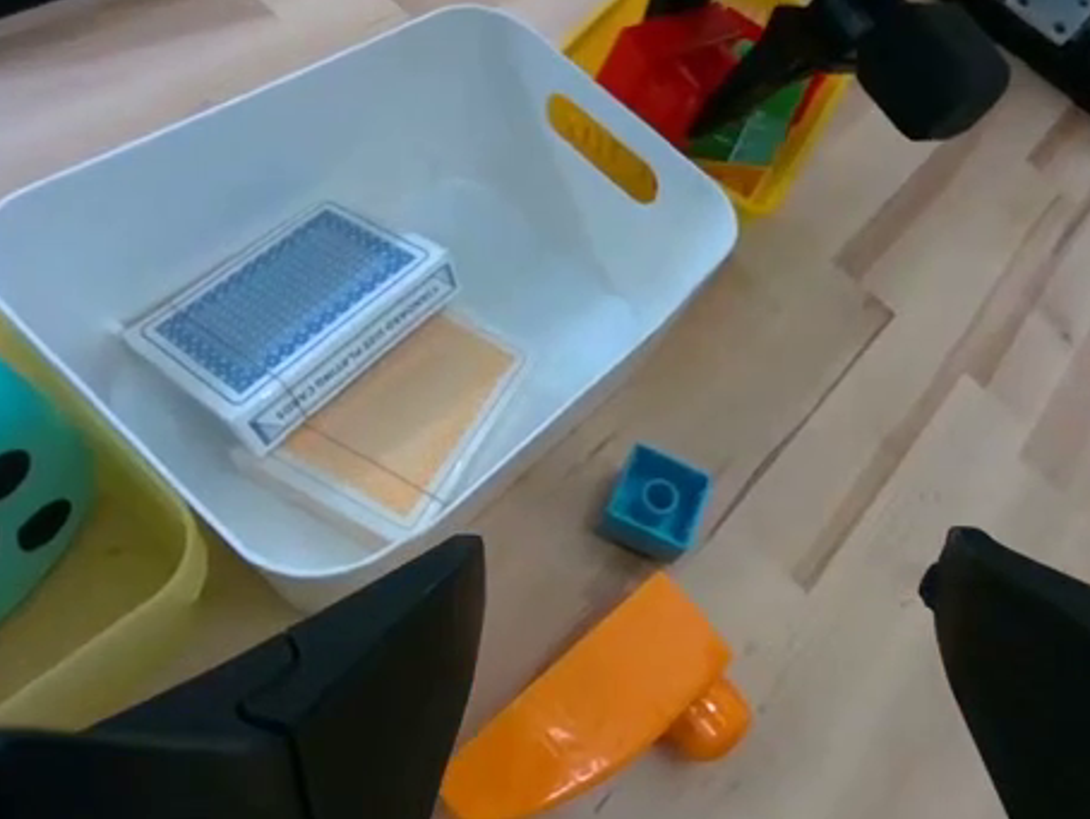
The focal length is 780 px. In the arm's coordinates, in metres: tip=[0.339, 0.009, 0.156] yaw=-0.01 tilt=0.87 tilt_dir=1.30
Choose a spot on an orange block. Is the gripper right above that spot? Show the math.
Orange block: pixel (582, 726)
Where the gripper would land: (537, 703)
Offset right in the picture: about 0.014 m
Offset up in the picture: about -0.006 m
Picture right, in the arm's axes = (cos(yaw), sin(yaw)) = (cos(-0.01), sin(-0.01)) = (1.000, -0.010)
Picture up, in the arm's axes = (-sin(yaw), cos(yaw)) = (0.010, 1.000)
Move = offset right * picture right + offset up * picture up = 0.014 * (1.000, -0.010) + (-0.006) * (0.010, 1.000) = (0.014, -0.006) m
New position = tip + move = (0.339, 0.009) + (0.014, -0.006) = (0.353, 0.003) m
Length of the move = sqrt(0.014^2 + (-0.006)^2) = 0.015 m
Lined up (within 0.02 m)? 0.015 < 0.02, so yes
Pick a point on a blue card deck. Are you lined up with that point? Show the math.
Blue card deck: pixel (296, 313)
Where the gripper would land: (537, 703)
Offset right in the picture: about -0.088 m
Offset up in the picture: about 0.117 m
Picture right, in the arm's axes = (cos(yaw), sin(yaw)) = (cos(-0.01), sin(-0.01)) = (1.000, -0.010)
Picture up, in the arm's axes = (-sin(yaw), cos(yaw)) = (0.010, 1.000)
Move = offset right * picture right + offset up * picture up = -0.088 * (1.000, -0.010) + 0.117 * (0.010, 1.000) = (-0.087, 0.118) m
New position = tip + move = (0.339, 0.009) + (-0.087, 0.118) = (0.252, 0.127) m
Length of the move = sqrt((-0.087)^2 + 0.118^2) = 0.147 m
Lined up (within 0.02 m)? 0.147 >= 0.02, so no
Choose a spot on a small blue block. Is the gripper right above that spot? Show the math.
Small blue block: pixel (656, 498)
Where the gripper would land: (537, 703)
Offset right in the picture: about 0.043 m
Offset up in the picture: about 0.076 m
Picture right, in the arm's axes = (cos(yaw), sin(yaw)) = (cos(-0.01), sin(-0.01)) = (1.000, -0.010)
Picture up, in the arm's axes = (-sin(yaw), cos(yaw)) = (0.010, 1.000)
Move = offset right * picture right + offset up * picture up = 0.043 * (1.000, -0.010) + 0.076 * (0.010, 1.000) = (0.044, 0.076) m
New position = tip + move = (0.339, 0.009) + (0.044, 0.076) = (0.383, 0.085) m
Length of the move = sqrt(0.044^2 + 0.076^2) = 0.088 m
Lined up (within 0.02 m)? 0.088 >= 0.02, so no
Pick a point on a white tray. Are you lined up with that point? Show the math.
White tray: pixel (656, 217)
Where the gripper would land: (537, 703)
Offset right in the picture: about 0.031 m
Offset up in the picture: about 0.175 m
Picture right, in the arm's axes = (cos(yaw), sin(yaw)) = (cos(-0.01), sin(-0.01)) = (1.000, -0.010)
Picture up, in the arm's axes = (-sin(yaw), cos(yaw)) = (0.010, 1.000)
Move = offset right * picture right + offset up * picture up = 0.031 * (1.000, -0.010) + 0.175 * (0.010, 1.000) = (0.033, 0.175) m
New position = tip + move = (0.339, 0.009) + (0.033, 0.175) = (0.372, 0.184) m
Length of the move = sqrt(0.033^2 + 0.175^2) = 0.178 m
Lined up (within 0.02 m)? 0.178 >= 0.02, so no
